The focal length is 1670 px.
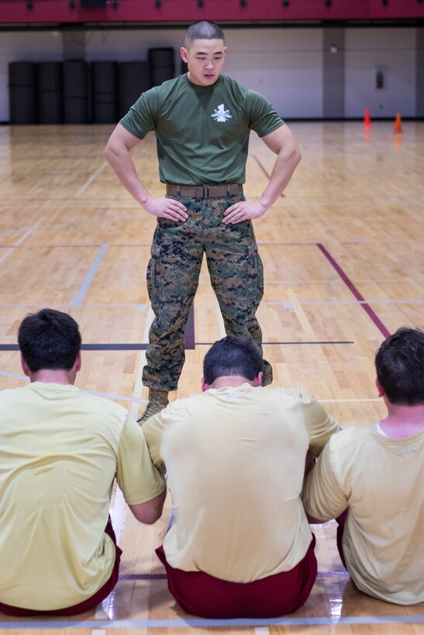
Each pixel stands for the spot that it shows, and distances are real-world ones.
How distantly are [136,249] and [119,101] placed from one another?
32228 millimetres

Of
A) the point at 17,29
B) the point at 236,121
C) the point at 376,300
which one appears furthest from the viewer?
the point at 17,29

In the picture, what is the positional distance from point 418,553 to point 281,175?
2.99 m

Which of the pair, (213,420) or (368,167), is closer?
(213,420)

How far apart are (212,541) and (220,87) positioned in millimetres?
2927

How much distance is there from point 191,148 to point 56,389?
247cm

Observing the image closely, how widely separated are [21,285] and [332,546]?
8449mm

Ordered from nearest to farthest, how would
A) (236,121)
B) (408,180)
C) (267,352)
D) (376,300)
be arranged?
(236,121), (267,352), (376,300), (408,180)

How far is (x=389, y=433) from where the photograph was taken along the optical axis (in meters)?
5.23

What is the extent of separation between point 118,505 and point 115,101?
42.2m

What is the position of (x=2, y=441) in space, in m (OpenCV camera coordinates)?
(-0.64, 0.38, 5.13)

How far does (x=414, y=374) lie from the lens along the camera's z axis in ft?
16.6

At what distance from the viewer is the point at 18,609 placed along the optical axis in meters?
5.33

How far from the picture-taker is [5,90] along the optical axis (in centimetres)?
5066

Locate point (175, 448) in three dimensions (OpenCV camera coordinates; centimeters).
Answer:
(-11, 41, 521)

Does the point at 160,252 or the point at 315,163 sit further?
the point at 315,163

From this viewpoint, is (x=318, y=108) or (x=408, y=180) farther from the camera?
(x=318, y=108)

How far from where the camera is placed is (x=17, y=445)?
513 centimetres

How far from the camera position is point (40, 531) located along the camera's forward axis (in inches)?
199

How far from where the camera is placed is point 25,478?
5.06 meters

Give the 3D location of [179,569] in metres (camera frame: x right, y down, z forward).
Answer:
(-0.10, 0.81, 5.34)

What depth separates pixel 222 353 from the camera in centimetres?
544

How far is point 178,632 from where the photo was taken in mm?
5295
